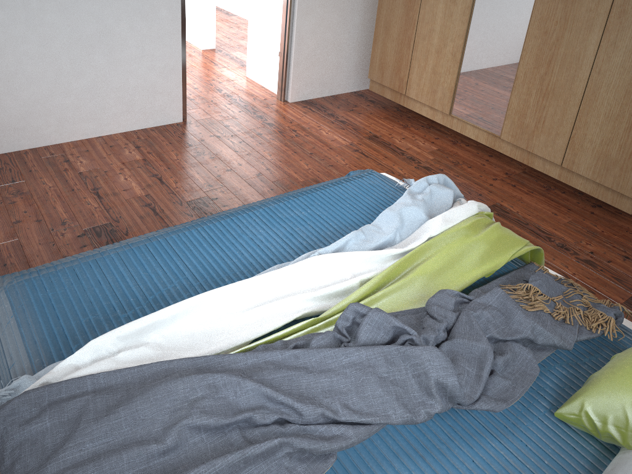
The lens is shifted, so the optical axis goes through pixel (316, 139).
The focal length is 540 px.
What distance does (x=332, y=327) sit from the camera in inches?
66.7

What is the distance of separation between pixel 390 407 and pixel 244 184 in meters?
1.95

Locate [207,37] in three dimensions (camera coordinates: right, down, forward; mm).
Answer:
(-1124, -1052, 5589)

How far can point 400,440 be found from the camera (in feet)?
4.67

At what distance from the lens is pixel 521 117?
3412 millimetres

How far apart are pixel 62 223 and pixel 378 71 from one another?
8.67ft

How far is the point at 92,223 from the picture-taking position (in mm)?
2679

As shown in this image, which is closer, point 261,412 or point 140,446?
point 140,446

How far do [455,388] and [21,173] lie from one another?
2670 millimetres

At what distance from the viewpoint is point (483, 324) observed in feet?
5.49

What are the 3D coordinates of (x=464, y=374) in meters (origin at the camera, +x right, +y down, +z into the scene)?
(0.41, 0.64, 1.47)

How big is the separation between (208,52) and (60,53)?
238cm

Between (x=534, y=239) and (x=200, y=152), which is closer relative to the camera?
(x=534, y=239)

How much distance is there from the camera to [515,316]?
5.58ft

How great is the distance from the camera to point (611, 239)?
9.79 feet

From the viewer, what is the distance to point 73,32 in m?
3.22

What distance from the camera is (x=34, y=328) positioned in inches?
65.3

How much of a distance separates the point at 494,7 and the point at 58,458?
10.6 feet

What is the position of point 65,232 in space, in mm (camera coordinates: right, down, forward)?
(-1206, 448, 2595)

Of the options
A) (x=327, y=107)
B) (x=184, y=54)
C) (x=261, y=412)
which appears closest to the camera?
(x=261, y=412)

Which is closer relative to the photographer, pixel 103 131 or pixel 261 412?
pixel 261 412

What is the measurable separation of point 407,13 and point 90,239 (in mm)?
2678

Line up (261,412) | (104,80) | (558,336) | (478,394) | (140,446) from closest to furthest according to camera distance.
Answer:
(140,446) < (261,412) < (478,394) < (558,336) < (104,80)
